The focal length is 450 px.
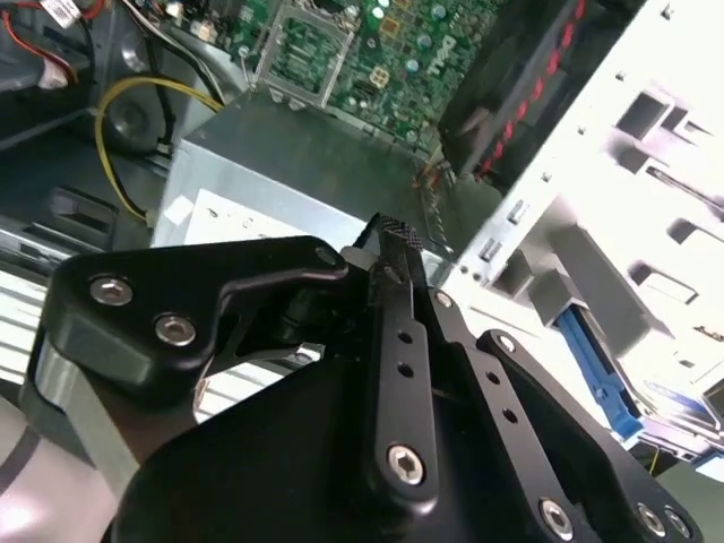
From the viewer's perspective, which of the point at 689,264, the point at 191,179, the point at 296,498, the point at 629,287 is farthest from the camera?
the point at 689,264

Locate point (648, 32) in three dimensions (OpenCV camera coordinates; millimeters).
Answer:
(101, -83, 155)

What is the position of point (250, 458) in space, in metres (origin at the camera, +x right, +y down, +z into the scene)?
(-0.016, 0.028, 0.065)

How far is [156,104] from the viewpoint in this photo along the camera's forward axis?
0.34 metres

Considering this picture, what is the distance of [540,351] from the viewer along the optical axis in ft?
1.51

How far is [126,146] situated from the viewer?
13.83 inches

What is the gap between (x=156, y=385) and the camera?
6.9cm

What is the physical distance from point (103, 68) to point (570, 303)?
1.324ft

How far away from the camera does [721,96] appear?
32.4 cm

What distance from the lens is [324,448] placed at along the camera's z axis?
72mm

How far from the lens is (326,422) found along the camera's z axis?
0.08 meters

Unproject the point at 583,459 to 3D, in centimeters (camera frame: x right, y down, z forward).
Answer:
(4.8, 4.1, 9.5)

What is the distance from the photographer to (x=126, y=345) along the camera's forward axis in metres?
0.07

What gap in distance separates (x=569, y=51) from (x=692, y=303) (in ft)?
1.16

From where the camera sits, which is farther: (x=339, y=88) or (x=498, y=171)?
(x=339, y=88)

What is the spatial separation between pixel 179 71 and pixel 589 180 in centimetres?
32.6

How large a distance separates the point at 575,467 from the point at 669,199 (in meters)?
0.35

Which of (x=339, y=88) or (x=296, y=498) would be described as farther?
(x=339, y=88)

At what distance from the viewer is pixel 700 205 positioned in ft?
1.18

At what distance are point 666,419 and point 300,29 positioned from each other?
354mm

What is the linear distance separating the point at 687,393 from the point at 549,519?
1.149ft

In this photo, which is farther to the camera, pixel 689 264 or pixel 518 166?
pixel 689 264

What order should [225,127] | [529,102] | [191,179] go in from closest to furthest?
[529,102], [191,179], [225,127]
